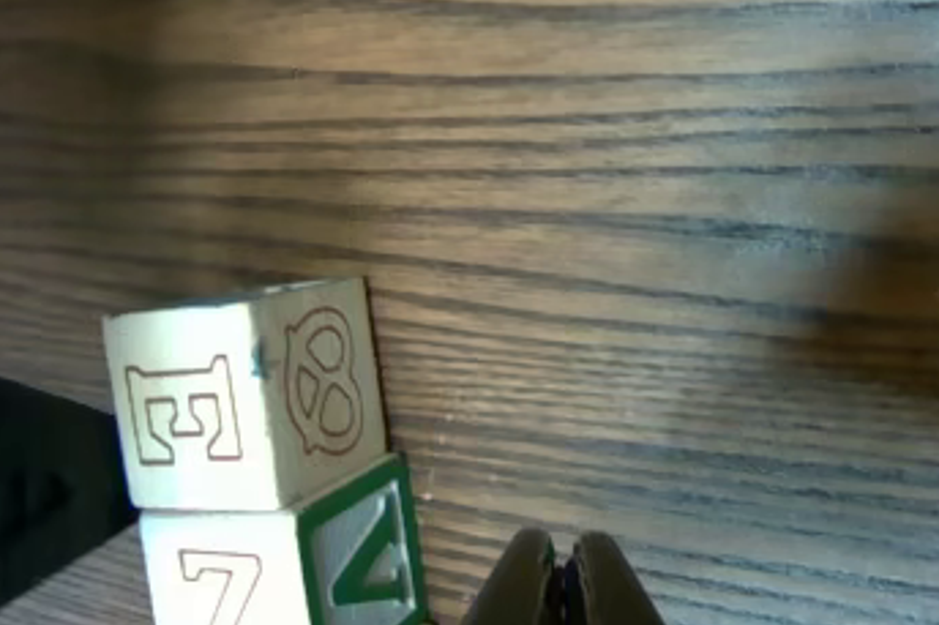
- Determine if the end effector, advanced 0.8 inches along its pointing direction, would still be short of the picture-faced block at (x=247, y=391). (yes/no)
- yes
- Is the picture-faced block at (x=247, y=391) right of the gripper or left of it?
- It's left for the picture-faced block at (x=247, y=391).
